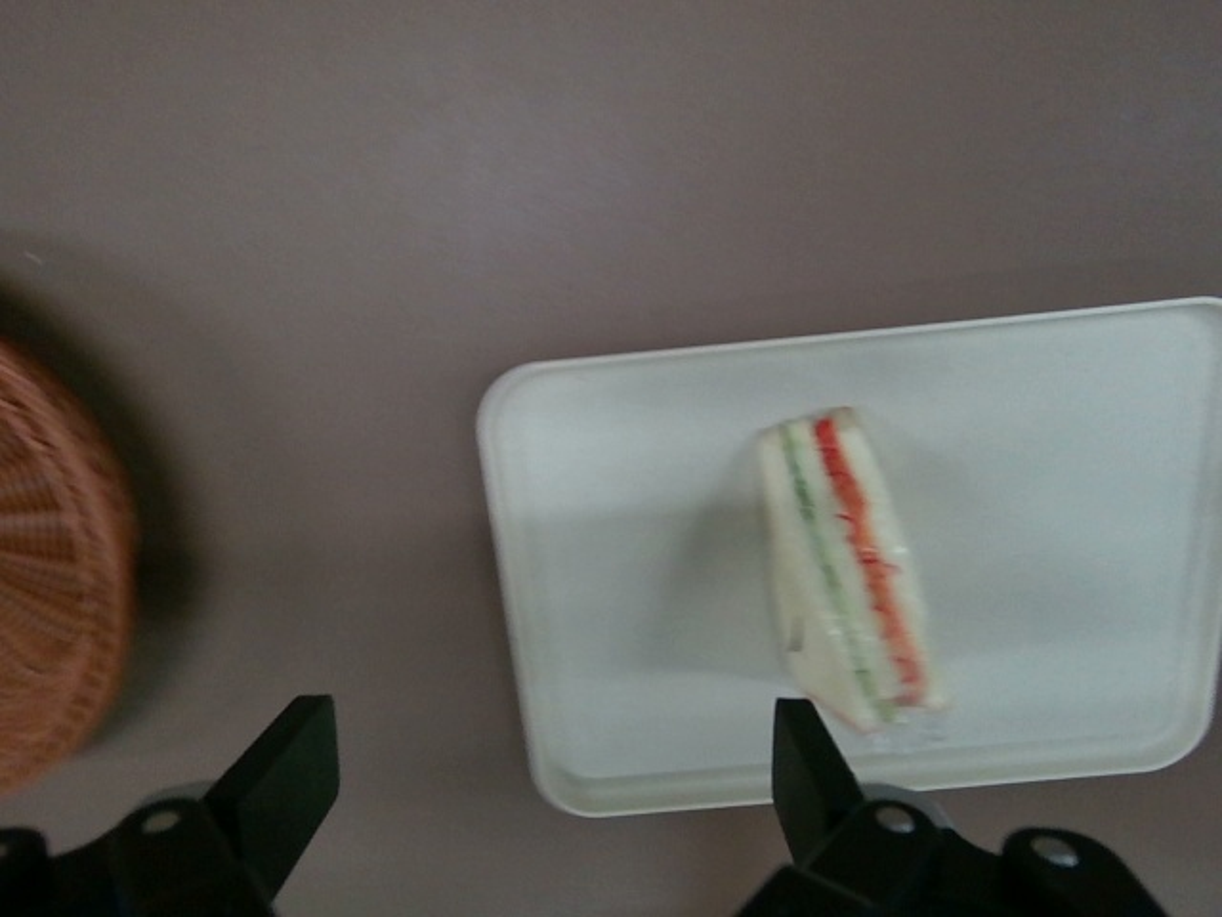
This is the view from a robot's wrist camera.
What's the depth to the pale wedge?
A: 651 mm B: 325 mm
Answer: B
Along its longest axis, how long is the pale wedge?
A: 145 mm B: 298 mm C: 208 mm D: 101 mm
Answer: A
Estimate the true distance between the reddish-brown woven basket near x=48, y=572 and the pale wedge near x=848, y=572.
A: 1166 mm B: 684 mm C: 236 mm D: 402 mm
Answer: D
